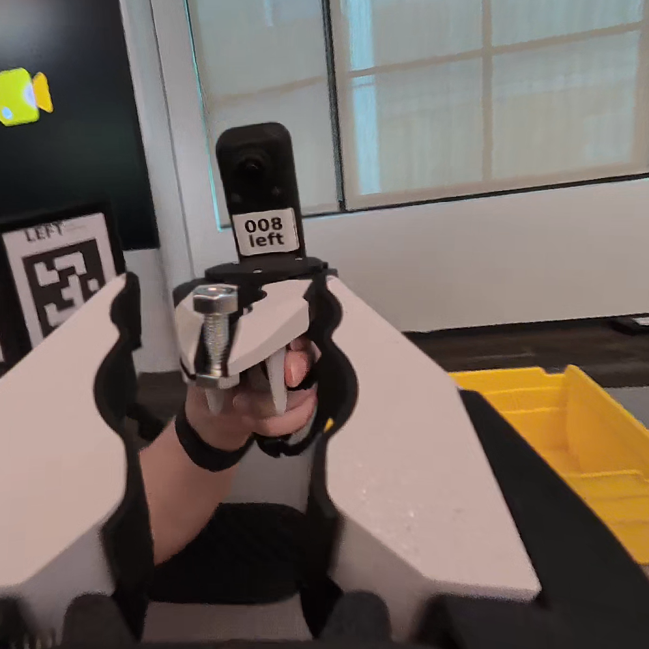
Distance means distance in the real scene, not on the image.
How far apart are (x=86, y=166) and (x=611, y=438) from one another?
55.11 inches

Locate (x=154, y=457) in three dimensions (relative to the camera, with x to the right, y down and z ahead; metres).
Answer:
(-0.156, 0.120, 0.451)

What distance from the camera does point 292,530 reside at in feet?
1.786

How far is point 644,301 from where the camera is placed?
3102mm

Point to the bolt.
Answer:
(214, 327)

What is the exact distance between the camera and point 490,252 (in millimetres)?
3014

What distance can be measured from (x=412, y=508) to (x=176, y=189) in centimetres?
295.4

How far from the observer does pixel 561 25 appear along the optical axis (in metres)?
2.758

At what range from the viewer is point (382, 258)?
3.007 m

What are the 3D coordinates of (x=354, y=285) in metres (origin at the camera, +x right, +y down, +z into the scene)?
(0.132, -0.217, 3.042)

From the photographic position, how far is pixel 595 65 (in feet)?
9.241

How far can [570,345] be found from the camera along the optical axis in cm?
290.0

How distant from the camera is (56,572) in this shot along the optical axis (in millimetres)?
60

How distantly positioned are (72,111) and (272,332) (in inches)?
57.88

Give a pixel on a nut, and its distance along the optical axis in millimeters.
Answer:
(216, 379), 198 millimeters
